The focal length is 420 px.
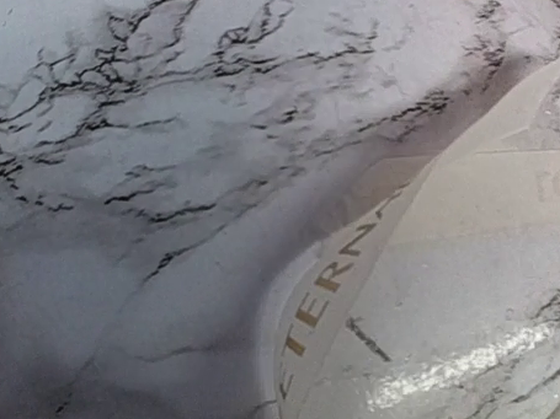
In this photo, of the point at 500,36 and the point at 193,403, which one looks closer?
the point at 193,403

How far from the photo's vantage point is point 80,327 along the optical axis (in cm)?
9.9

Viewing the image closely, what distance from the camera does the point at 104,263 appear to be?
4.02 inches

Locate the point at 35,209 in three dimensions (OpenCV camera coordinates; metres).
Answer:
(-0.068, -0.001, 0.102)

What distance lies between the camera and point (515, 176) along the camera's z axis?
0.114m

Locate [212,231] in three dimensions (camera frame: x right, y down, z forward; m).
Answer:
(-0.017, 0.006, 0.105)

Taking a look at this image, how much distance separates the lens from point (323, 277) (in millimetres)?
106

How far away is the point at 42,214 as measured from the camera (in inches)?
4.03

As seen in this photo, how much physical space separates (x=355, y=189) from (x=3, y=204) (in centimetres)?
10.0

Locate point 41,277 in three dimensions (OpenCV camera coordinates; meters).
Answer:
(-0.066, 0.018, 0.100)

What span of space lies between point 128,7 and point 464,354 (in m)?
0.143

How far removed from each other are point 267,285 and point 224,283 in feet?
0.036

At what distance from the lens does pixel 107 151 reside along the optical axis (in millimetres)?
106

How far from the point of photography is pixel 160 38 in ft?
0.365

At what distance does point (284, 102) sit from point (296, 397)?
3.12 inches

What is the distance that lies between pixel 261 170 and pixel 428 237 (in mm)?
49

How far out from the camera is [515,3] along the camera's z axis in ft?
0.406

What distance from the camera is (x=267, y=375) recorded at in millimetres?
102

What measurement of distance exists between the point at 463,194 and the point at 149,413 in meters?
0.107
